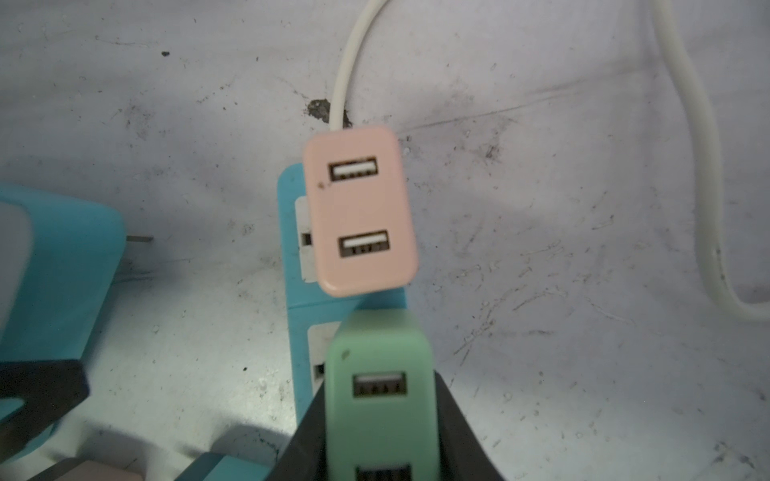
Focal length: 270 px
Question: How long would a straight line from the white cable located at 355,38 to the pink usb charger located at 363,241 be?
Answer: approx 138 mm

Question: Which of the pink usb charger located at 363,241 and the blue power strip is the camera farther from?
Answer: The blue power strip is further away.

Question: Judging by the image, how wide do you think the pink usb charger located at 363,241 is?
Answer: About 25 mm, judging by the image.

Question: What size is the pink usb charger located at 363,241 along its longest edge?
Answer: Approximately 39 mm.

